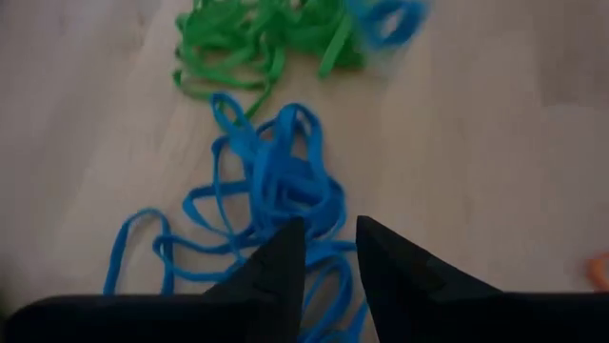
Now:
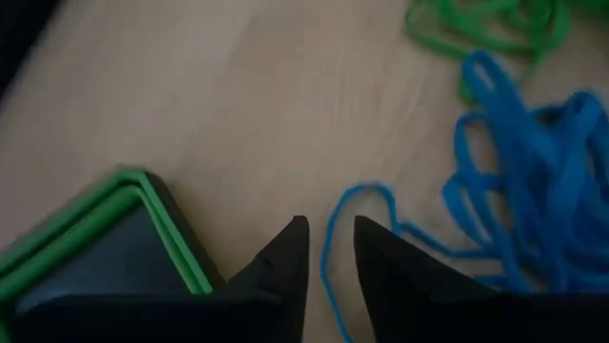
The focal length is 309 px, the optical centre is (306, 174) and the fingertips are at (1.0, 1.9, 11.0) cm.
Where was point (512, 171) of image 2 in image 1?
[248, 176]
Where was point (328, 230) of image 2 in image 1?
[113, 257]
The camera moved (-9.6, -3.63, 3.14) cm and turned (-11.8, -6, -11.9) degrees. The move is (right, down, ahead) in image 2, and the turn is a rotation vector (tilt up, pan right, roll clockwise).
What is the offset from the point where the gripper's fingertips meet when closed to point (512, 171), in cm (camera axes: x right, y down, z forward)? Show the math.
Same point in image 1: (248, 176)
Lens distortion: small
Corrected for the turn = (248, 176) rotated by (11.8, 6, 11.9) degrees = (287, 103)
Parallax in x = 287 - 512 = -225 px
Pixels from centre = 287 - 306 = -19 px
Depth = (focal length * move right - pixels from centre * move ahead) / parallax = (309 * (-9.6) - (-19) * 3.14) / (-225) = (-2966.4 - (-59.66)) / (-225) = -2906.74 / (-225) = 12.9 cm
Right of the camera = (x - centre x) * depth / focal length = (512 - 306) * 12.9 / 309 = 8.6 cm
Down from the camera = (y - centre y) * depth / focal length = (171 - 174) * 12.9 / 309 = -0.1 cm
Offset = (right, down, depth) - fingertips = (8.6, -0.1, 12.9) - (1.0, 1.9, 11.0) = (7.6, -2.0, 1.9) cm
If I closed now, would that point be between the fingertips? no
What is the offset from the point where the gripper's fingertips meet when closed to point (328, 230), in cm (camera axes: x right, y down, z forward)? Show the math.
Same point in image 1: (113, 257)
Lens distortion: small
Corrected for the turn = (113, 257) rotated by (11.8, 6, 11.9) degrees = (153, 154)
Parallax in x = 153 - 328 = -175 px
Pixels from centre = 153 - 306 = -153 px
Depth = (focal length * move right - pixels from centre * move ahead) / parallax = (309 * (-9.6) - (-153) * 3.14) / (-175) = (-2966.4 - (-480.42)) / (-175) = -2485.98 / (-175) = 14.2 cm
Right of the camera = (x - centre x) * depth / focal length = (328 - 306) * 14.2 / 309 = 1.0 cm
Down from the camera = (y - centre y) * depth / focal length = (230 - 174) * 14.2 / 309 = 2.6 cm
Offset = (right, down, depth) - fingertips = (1.0, 2.6, 14.2) - (1.0, 1.9, 11.0) = (0.0, 0.7, 3.2) cm
If I closed now, would that point be between the fingertips? no
